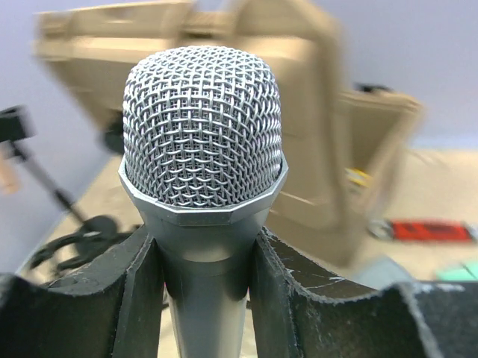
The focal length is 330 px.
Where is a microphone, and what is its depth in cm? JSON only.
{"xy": [204, 168], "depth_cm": 7.9}
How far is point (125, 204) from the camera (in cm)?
75.4
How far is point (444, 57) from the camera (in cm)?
51.1
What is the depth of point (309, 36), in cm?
20.1
